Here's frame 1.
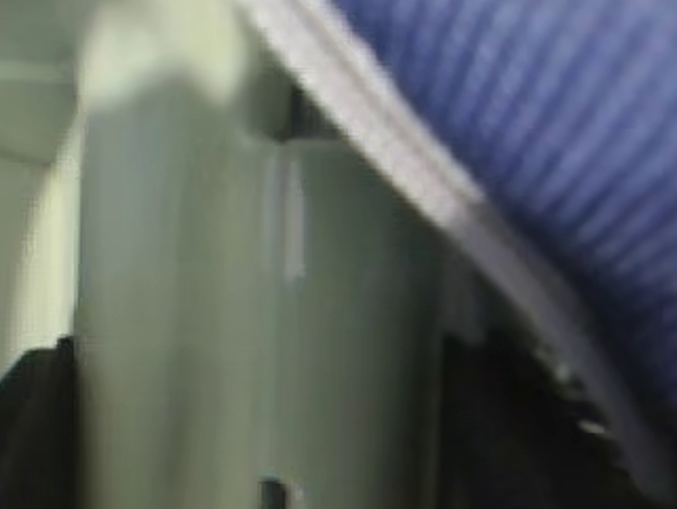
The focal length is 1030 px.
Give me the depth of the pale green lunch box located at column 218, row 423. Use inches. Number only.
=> 3.5
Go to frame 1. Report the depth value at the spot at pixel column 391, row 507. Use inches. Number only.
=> 3.7
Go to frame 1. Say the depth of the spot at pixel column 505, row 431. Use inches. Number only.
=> 3.8
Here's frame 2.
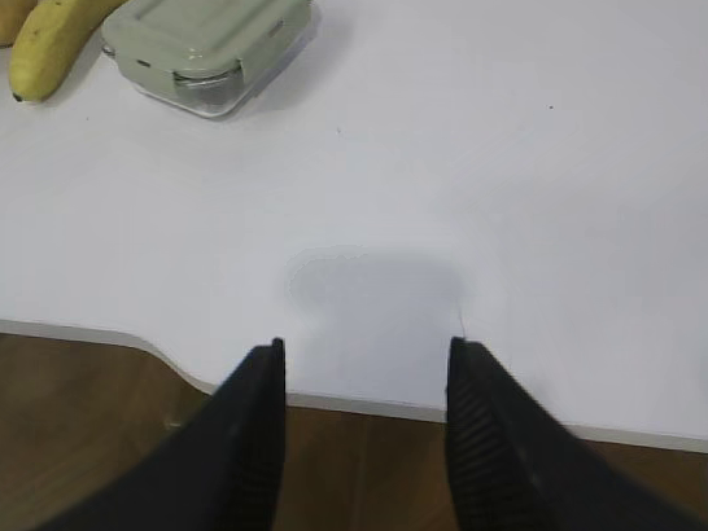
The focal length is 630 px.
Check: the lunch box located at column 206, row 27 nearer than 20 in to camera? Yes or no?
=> yes
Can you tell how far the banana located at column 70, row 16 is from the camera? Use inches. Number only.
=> 18.6
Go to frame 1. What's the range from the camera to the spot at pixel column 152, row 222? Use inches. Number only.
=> 3.7
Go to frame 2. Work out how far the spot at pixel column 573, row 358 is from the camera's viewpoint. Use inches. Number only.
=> 13.6
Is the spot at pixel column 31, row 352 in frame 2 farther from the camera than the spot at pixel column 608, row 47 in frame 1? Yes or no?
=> yes
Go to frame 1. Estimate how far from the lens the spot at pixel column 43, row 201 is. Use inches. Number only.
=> 4.5
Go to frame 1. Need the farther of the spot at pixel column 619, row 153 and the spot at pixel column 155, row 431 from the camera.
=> spot at pixel column 155, row 431
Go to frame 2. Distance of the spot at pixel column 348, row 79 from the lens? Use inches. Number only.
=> 18.9
